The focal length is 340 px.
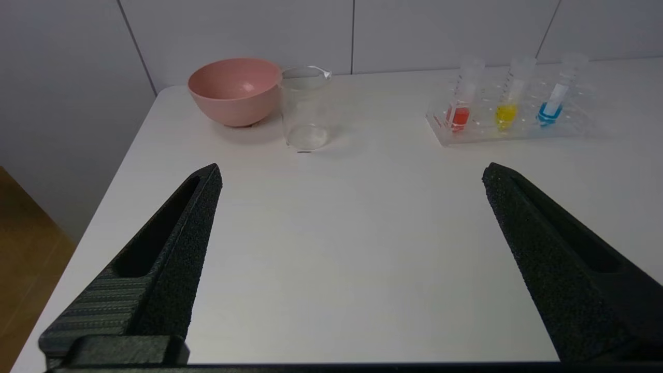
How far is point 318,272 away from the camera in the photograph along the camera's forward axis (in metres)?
0.36

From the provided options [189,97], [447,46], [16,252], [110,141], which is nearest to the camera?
[189,97]

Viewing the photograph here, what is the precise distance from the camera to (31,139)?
28.98 inches

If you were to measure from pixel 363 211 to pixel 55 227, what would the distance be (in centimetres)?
150.9

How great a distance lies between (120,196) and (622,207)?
648 millimetres

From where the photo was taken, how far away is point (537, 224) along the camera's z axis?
9.0cm

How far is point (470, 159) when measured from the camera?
18.98 inches

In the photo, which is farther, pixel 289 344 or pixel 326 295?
pixel 326 295

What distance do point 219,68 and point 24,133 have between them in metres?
0.51

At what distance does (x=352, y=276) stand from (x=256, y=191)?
17.7 cm

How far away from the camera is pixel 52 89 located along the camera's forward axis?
0.66m

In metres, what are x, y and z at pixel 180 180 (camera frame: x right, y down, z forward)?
(-0.207, -0.006, 0.468)

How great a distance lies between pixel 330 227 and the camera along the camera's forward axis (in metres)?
0.41

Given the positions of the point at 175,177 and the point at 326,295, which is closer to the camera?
the point at 326,295

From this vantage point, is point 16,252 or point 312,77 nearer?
point 312,77

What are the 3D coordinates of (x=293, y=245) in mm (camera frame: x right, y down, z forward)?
(-39, 71, 387)

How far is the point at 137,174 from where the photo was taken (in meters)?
0.48

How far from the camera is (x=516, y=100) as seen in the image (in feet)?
1.59

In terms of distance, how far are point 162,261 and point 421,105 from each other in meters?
0.56

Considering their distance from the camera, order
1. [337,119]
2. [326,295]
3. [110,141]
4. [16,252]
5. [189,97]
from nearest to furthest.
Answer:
[326,295], [337,119], [189,97], [110,141], [16,252]

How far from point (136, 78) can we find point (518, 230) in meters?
0.74

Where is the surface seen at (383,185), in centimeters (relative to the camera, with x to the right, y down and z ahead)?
(7.5, 0.2, 45.2)

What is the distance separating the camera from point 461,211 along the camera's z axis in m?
0.42
